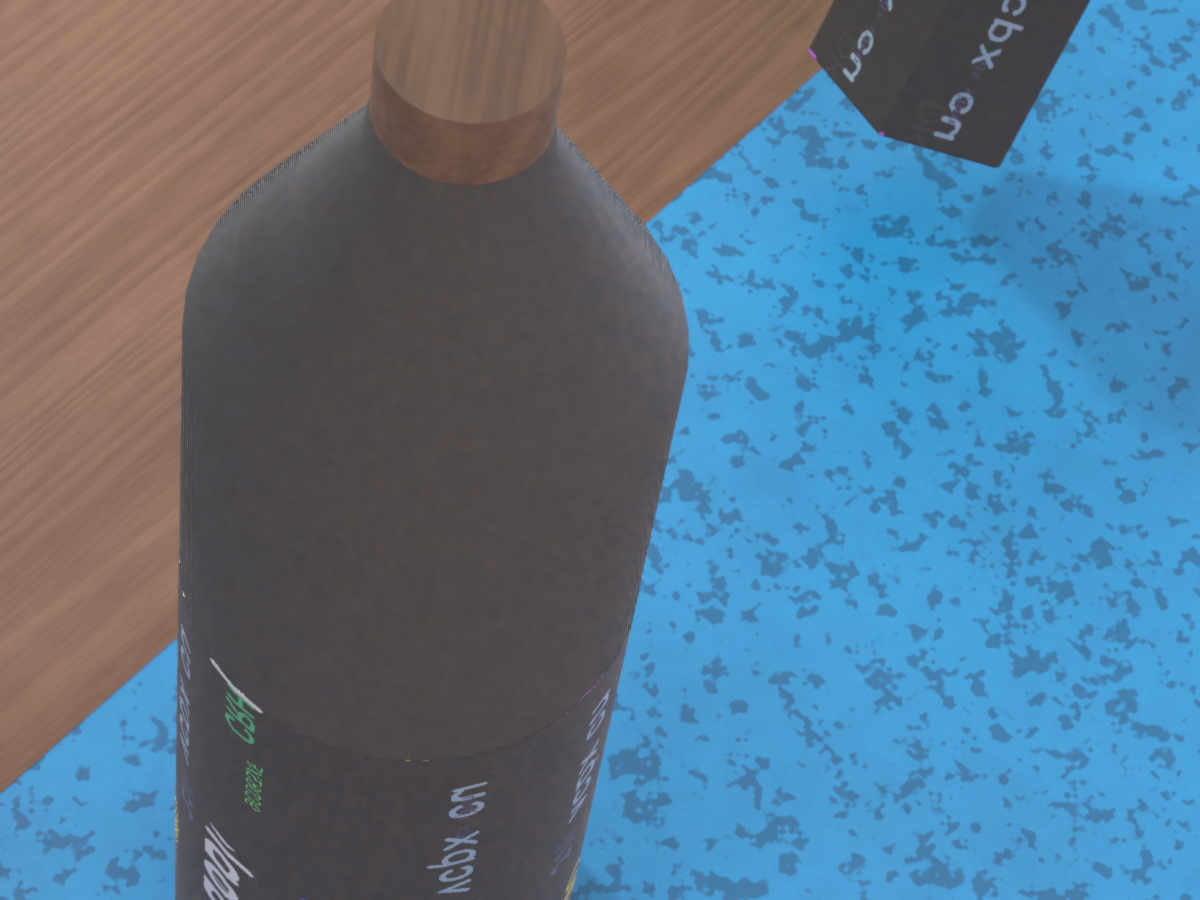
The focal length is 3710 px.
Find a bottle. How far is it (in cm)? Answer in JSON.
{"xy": [416, 485], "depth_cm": 61.3}
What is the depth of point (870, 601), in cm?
89.4
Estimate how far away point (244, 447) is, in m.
0.62
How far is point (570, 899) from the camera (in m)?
0.84
